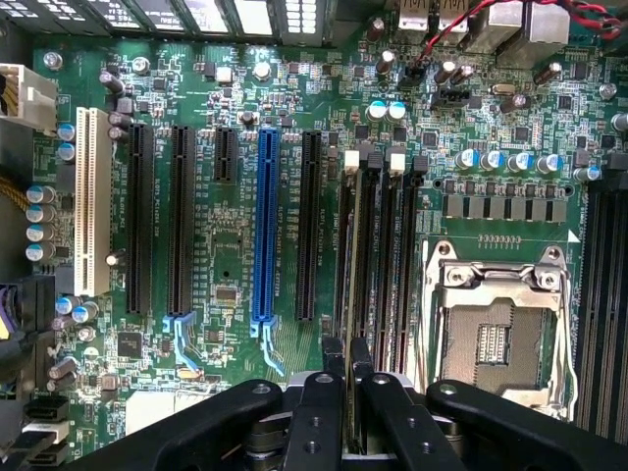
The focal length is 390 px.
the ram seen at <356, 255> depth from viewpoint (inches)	7
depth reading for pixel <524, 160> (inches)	7
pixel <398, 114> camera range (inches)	7
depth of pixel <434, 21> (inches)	7
